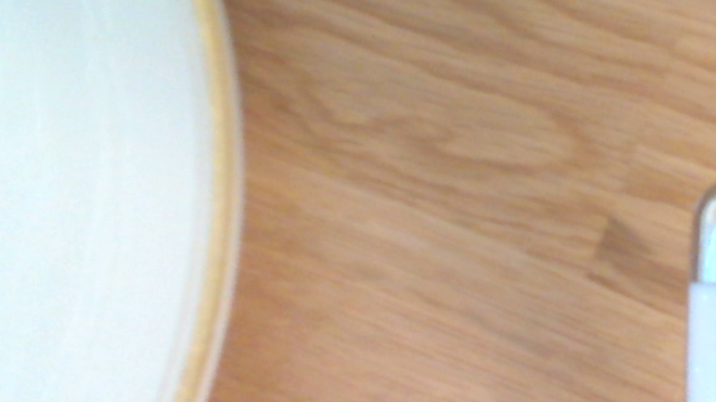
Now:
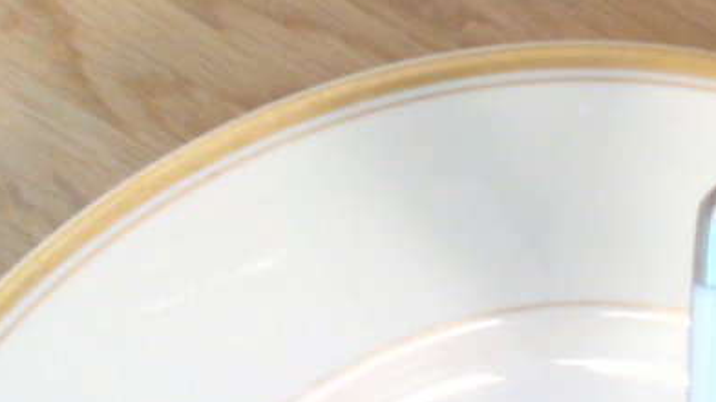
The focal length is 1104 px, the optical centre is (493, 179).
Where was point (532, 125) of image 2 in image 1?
out of view
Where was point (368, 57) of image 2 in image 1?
out of view
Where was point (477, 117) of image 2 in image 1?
out of view
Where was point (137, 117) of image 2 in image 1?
out of view
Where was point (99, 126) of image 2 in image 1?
out of view
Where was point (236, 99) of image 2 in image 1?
out of view
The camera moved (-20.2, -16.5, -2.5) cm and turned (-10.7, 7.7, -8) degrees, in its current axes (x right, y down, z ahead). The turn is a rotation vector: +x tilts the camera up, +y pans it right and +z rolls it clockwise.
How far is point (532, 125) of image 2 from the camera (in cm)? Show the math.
In image 1: out of view, so can't triangulate
Depth by eye ~ 17.8 cm
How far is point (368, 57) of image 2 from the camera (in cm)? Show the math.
In image 1: out of view, so can't triangulate
Depth by eye ~ 19.9 cm
